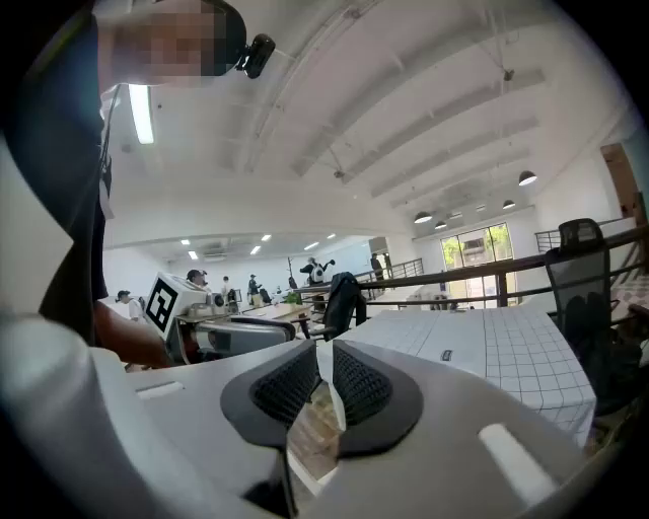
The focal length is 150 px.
closer to camera: the point at <290, 174> or the point at <372, 217>? Tell me briefly. The nearer one is the point at <290, 174>.
Give me the depth of the point at <398, 203>. Tell me briefly. That's 485 cm.
Estimate, in the real 3D scene, the distance from the point at <372, 217> to the point at <417, 174>. Tell me briefly. It's about 180 cm.
Along the viewing direction, how far away is the point at <417, 174>? Tell me briefly. Roughly 337 cm.
What's the distance from my viewpoint to the point at <366, 149>? Tell me briefly. I'd estimate 277 cm.
